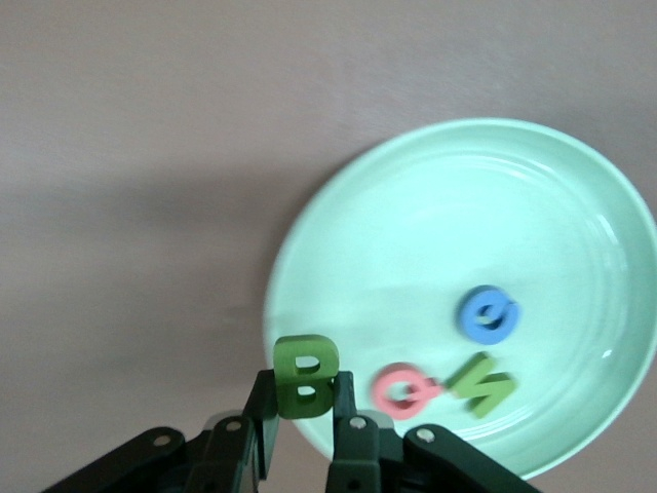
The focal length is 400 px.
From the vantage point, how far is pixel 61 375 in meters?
0.220

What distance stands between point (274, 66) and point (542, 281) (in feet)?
0.584

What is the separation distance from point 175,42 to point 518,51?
16.5cm

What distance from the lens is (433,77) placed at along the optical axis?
193mm

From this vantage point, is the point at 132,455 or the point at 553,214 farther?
the point at 553,214

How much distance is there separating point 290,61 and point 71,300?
0.169 m

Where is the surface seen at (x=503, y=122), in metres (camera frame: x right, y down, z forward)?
(0.075, -0.055, 0.172)

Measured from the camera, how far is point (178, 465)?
106mm

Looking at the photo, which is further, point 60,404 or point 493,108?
point 60,404

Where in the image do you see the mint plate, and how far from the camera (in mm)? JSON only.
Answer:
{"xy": [575, 216], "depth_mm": 201}

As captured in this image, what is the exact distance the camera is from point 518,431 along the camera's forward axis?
0.229 m

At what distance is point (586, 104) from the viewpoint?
0.651 ft

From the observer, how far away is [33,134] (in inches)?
7.57

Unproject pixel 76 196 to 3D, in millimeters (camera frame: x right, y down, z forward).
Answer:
(-129, -26, 200)

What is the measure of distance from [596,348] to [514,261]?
69 mm

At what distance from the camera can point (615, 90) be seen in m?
0.197

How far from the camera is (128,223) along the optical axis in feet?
0.668
